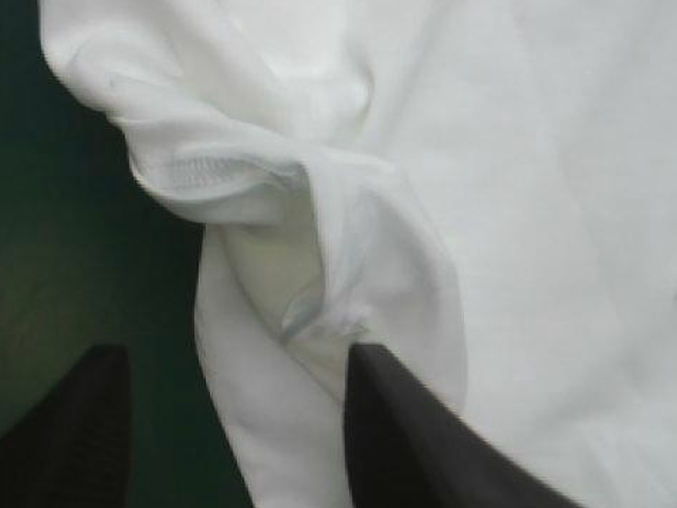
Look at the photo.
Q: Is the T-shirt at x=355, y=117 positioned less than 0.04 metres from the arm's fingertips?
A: Nope
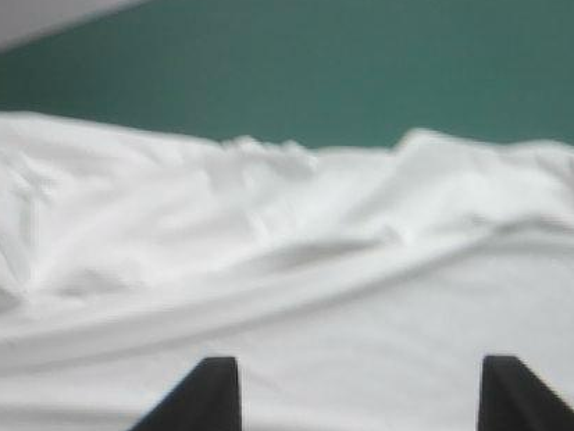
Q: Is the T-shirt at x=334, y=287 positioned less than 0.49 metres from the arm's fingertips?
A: Yep
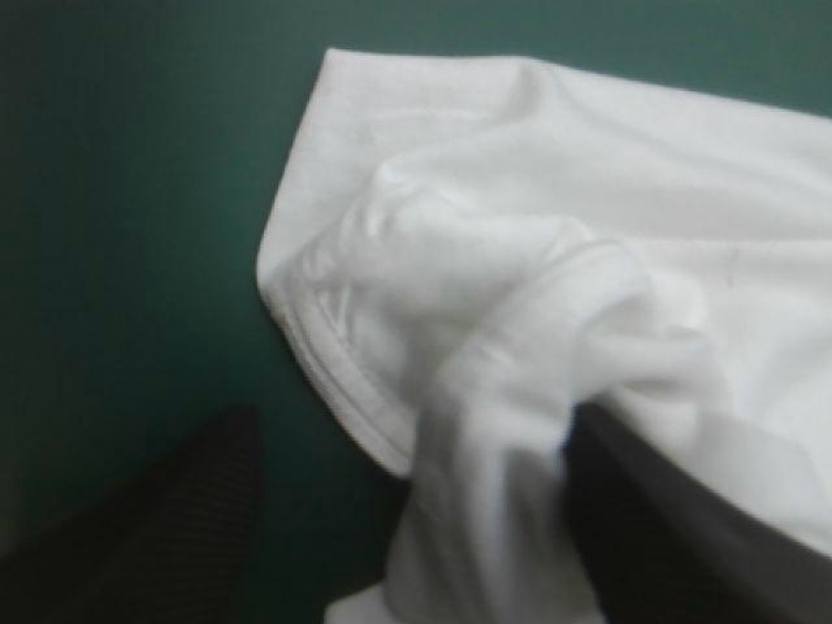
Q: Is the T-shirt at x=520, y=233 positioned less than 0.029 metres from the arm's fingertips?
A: Nope
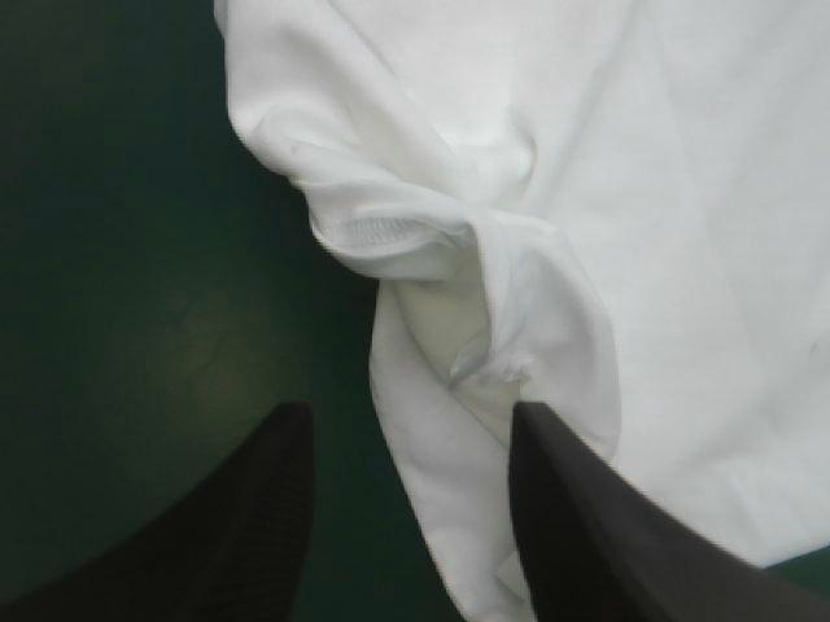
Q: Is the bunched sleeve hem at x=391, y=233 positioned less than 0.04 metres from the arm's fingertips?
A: Nope
